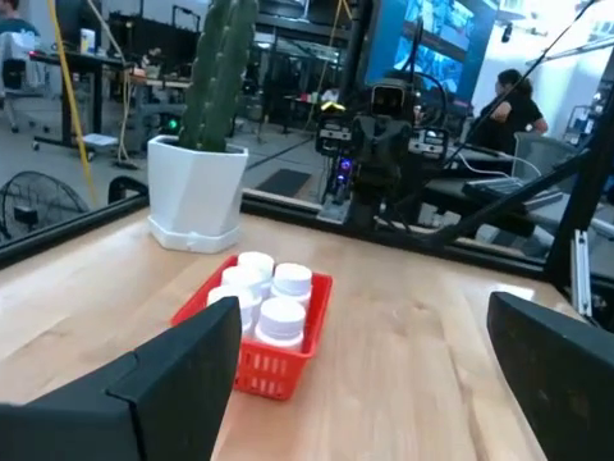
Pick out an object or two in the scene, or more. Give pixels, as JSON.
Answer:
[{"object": "bottles", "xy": [275, 291]}]

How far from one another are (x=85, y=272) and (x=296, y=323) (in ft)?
0.940

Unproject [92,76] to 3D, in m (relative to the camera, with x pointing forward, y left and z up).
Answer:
(4.151, 2.104, 1.516)

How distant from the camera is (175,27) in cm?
450.2

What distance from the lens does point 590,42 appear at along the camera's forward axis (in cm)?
460.1

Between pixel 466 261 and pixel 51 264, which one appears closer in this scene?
pixel 51 264

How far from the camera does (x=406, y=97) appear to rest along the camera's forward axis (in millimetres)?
574

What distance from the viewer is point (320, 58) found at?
5.113m

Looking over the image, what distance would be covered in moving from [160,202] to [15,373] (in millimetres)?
294

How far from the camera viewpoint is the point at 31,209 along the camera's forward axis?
1620 millimetres

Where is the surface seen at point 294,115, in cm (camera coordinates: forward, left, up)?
(535.9, 15.1, 147.2)

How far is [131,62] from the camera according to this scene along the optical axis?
4.180 metres

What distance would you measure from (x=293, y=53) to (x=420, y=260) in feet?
16.247

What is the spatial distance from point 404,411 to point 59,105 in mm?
5517

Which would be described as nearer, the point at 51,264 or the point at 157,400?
the point at 157,400

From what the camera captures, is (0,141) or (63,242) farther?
(0,141)

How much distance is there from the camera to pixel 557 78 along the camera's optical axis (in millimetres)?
4861

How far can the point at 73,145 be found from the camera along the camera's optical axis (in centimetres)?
412.3
